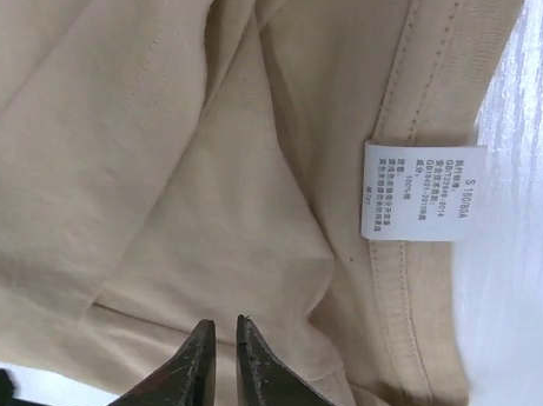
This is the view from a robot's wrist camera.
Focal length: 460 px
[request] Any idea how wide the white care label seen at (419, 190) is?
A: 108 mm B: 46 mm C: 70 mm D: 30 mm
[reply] D
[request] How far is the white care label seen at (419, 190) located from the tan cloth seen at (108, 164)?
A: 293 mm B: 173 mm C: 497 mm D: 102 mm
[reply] D
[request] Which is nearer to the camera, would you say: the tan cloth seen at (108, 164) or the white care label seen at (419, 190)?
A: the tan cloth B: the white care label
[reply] B
